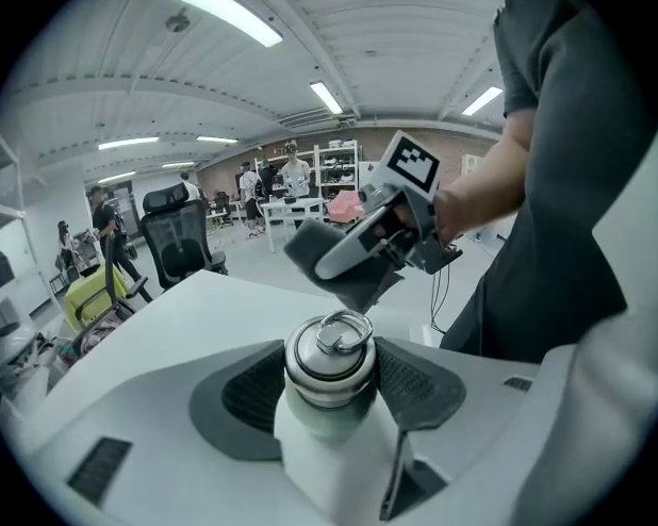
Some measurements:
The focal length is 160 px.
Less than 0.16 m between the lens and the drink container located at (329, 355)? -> Yes
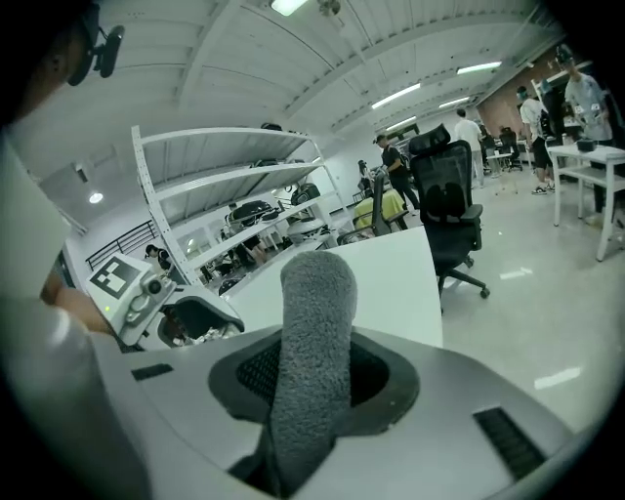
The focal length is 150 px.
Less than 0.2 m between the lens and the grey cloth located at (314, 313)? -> Yes
